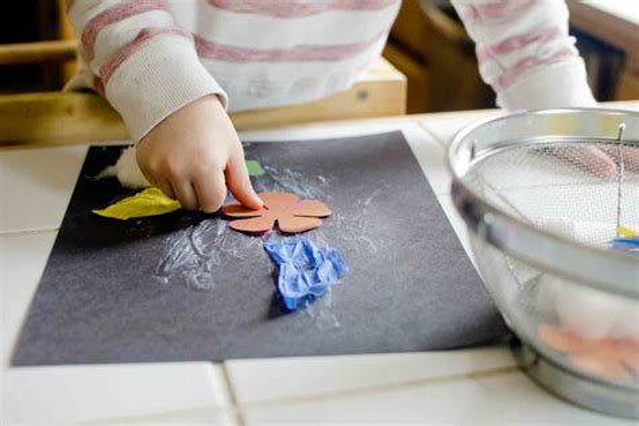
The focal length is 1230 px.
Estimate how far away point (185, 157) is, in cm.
73.1
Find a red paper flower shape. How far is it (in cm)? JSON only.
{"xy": [278, 215], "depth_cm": 74.3}
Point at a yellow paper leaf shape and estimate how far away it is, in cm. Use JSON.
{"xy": [140, 205], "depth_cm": 75.6}
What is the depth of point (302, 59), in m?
0.95
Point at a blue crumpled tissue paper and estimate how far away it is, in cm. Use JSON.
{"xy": [303, 270], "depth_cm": 67.4}
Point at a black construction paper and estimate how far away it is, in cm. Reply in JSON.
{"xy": [232, 270], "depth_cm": 67.8}
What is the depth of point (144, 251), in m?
0.70
